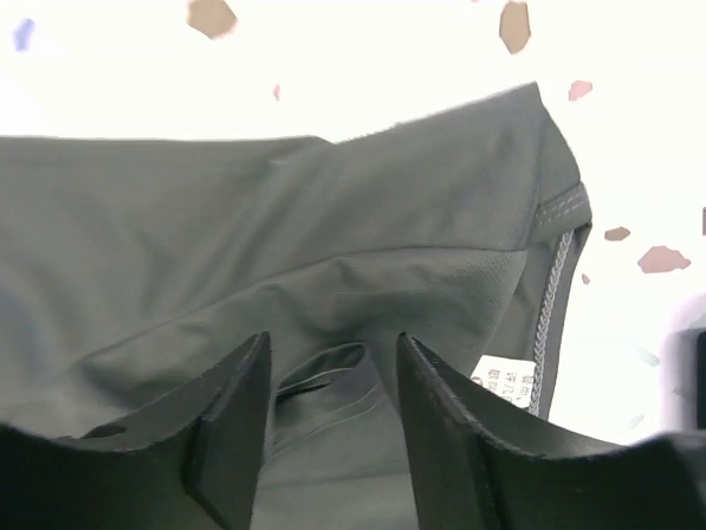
Distance from the fingertips to the white label: 88 millimeters.
